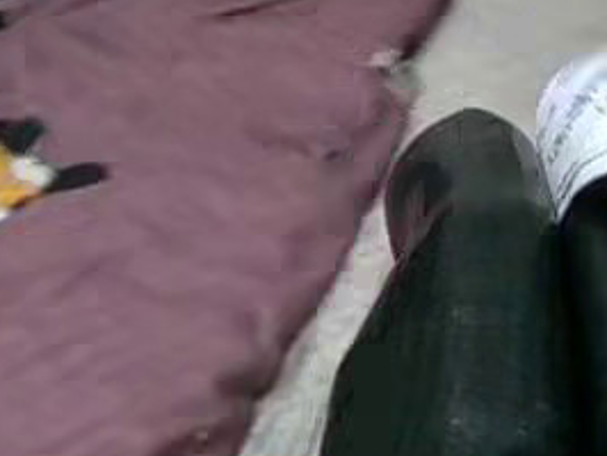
is point (274, 445) further away than 72 centimetres from cam
(Y/N)

N

please estimate depth for point (211, 279)
Give it in centimeters. No need to be exact.

63

Length of the straight line joining point (603, 263) and point (510, 313)? Give it in centimeters. No need to be exact.

1

need distance point (211, 279) to point (343, 441)
Give it in centimeters. No need to be exact.

57

Let me know the depth of point (39, 7). Give it in centimeters. No need to be exact.

96

How far is point (343, 441) from where the picture was taken? Give it in centimeters. No need to be exact.

6

I want to know how far point (313, 356) is from the camera. Give it in centimeters. No need to be exact.

60

